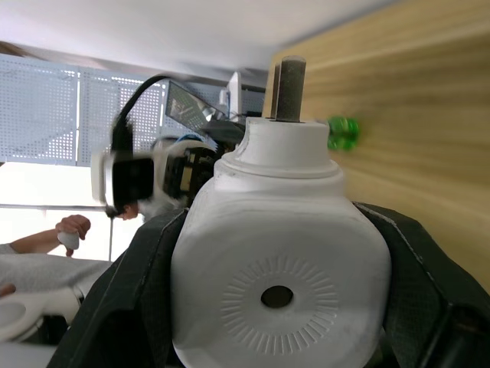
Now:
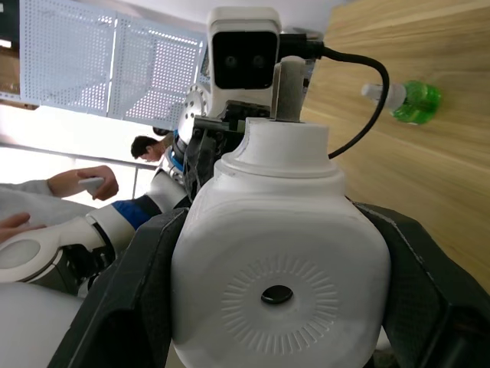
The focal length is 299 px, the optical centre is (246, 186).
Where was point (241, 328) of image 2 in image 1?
moved
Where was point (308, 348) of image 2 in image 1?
moved
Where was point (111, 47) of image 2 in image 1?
[75, 98]
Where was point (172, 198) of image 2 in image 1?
hidden
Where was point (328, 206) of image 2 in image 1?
on the gripper
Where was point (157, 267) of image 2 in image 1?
on the gripper
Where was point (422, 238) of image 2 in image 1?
on the gripper
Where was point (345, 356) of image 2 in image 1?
on the gripper
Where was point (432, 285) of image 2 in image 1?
on the gripper
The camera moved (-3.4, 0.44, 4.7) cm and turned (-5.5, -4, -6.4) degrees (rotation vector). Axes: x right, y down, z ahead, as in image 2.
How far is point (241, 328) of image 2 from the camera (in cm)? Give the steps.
Match in image 1: it moved, so can't triangulate
Depth ≈ 7.8 cm
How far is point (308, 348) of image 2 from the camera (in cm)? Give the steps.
Match in image 1: it moved, so can't triangulate
Depth ≈ 7.9 cm
